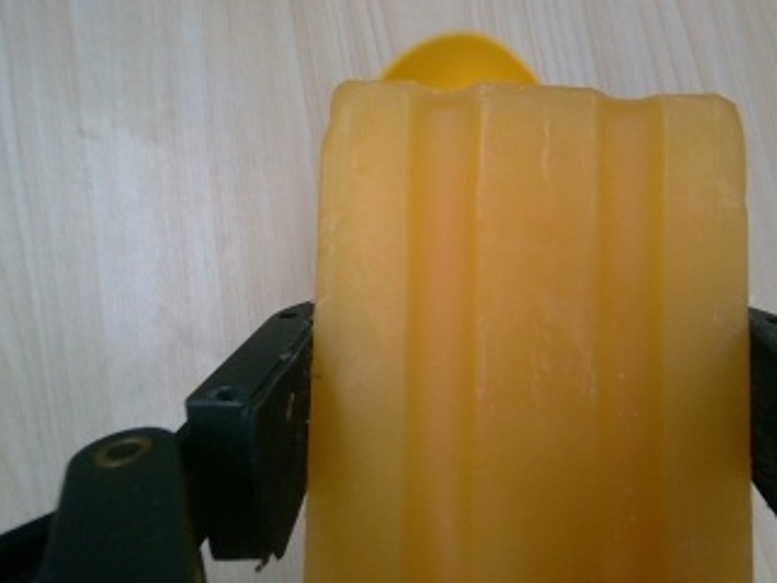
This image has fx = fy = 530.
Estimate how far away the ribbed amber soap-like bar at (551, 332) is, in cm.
8.1
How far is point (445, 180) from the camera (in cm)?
8.1
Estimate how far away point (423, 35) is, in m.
0.230
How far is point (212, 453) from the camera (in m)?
0.064
